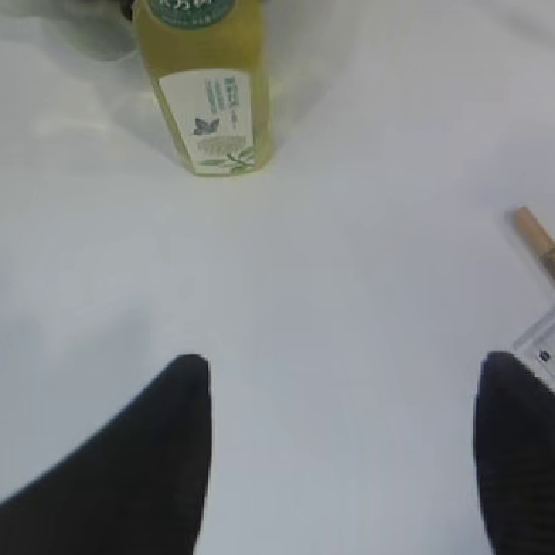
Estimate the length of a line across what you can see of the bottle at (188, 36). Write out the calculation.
Real size: about 5.8 cm
Edges: (139, 42), (262, 28)
Size in pixels = sqrt((262 - 139)^2 + (42 - 28)^2) = 124 px
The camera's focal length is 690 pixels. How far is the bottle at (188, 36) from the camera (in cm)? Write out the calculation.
Distance from the camera = focal length * real size / size in pixels = 690 * 5.8 / 124 = 32.3 cm
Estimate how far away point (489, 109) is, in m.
0.476
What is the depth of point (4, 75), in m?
0.469
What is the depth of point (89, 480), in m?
0.079
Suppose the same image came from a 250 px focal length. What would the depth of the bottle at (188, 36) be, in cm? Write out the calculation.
Distance from the camera = focal length * real size / size in pixels = 250 * 5.8 / 124 = 11.7 cm
